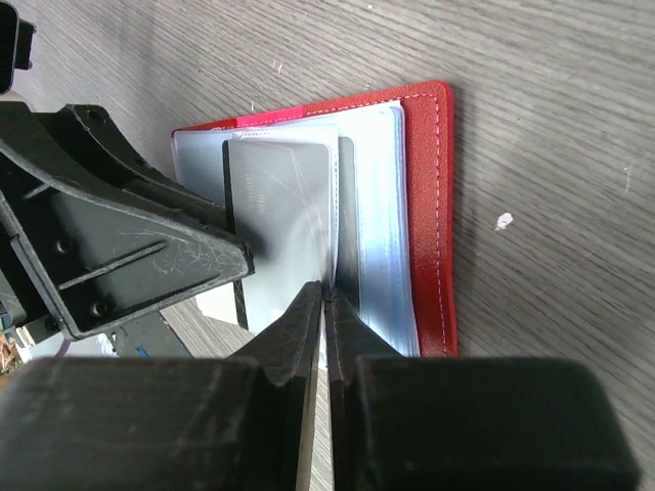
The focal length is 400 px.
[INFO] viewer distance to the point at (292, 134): 5.9 inches
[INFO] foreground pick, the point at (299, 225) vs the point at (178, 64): the point at (299, 225)
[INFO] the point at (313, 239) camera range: 5.8 inches
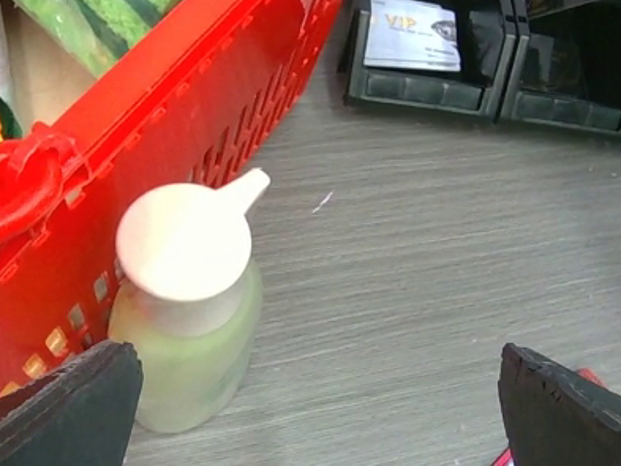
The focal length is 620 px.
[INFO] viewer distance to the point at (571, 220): 19.1 inches
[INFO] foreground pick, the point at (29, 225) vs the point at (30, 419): the point at (30, 419)
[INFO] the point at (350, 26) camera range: 21.2 inches
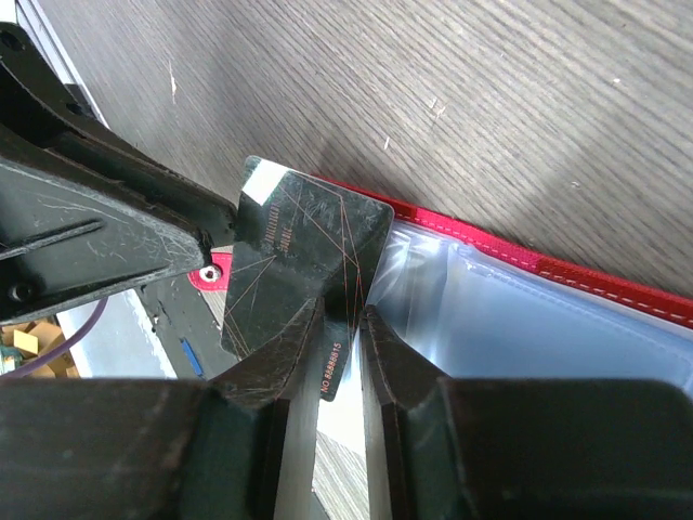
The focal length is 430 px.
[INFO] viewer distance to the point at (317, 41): 6.0 inches
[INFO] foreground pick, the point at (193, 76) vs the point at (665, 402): the point at (665, 402)
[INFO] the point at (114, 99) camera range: 12.7 inches
